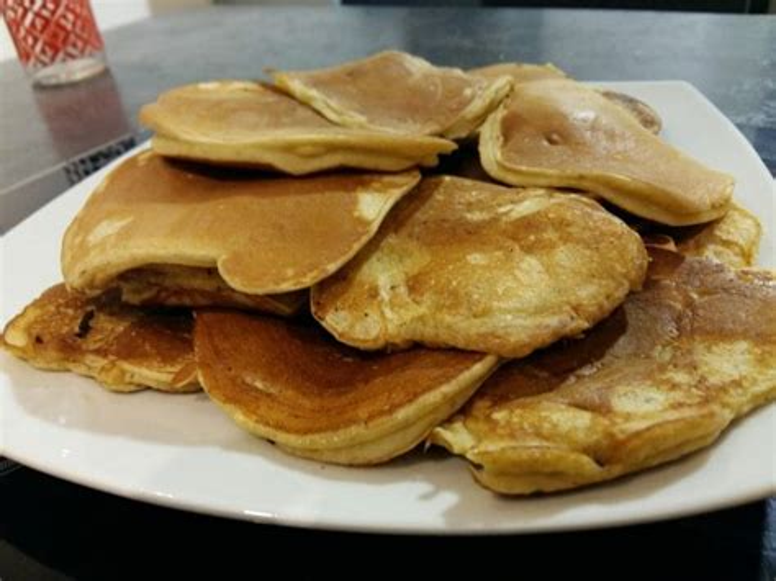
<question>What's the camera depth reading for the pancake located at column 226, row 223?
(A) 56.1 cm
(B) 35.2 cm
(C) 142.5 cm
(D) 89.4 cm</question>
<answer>(B)</answer>
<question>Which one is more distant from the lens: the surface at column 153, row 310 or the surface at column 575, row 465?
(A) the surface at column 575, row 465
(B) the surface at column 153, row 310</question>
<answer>(B)</answer>
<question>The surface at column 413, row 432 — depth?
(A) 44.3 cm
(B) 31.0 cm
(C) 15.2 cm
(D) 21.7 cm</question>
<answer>(B)</answer>
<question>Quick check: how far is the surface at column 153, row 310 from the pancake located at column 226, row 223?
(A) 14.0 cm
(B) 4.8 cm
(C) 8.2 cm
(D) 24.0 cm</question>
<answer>(B)</answer>
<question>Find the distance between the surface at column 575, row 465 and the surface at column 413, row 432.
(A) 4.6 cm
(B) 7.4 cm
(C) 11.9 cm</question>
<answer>(A)</answer>
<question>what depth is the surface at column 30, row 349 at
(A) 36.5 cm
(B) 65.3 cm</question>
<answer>(A)</answer>
